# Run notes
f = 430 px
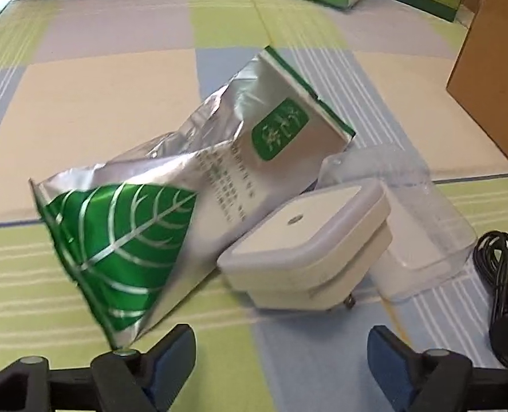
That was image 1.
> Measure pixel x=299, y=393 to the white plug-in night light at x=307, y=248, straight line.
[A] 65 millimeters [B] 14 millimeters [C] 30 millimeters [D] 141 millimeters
[A] 65 millimeters
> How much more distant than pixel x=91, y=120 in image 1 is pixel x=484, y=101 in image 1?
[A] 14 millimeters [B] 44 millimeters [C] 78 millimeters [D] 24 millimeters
[B] 44 millimeters
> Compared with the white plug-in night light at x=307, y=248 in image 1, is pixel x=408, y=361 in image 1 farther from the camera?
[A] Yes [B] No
[B] No
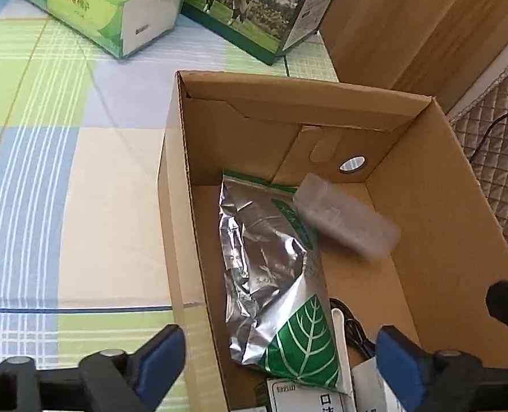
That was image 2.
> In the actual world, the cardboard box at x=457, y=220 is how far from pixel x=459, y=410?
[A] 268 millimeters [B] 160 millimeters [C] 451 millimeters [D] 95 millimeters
[A] 268 millimeters
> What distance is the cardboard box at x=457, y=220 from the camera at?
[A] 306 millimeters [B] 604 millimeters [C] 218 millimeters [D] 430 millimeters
[A] 306 millimeters
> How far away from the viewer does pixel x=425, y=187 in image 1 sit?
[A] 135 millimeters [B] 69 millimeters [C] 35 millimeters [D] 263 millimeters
[D] 263 millimeters
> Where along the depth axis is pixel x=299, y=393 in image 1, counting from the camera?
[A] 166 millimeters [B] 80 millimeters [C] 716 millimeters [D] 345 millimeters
[A] 166 millimeters
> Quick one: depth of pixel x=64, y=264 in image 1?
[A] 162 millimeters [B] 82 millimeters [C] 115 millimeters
[A] 162 millimeters
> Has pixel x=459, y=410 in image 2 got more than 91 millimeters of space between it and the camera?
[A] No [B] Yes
[A] No
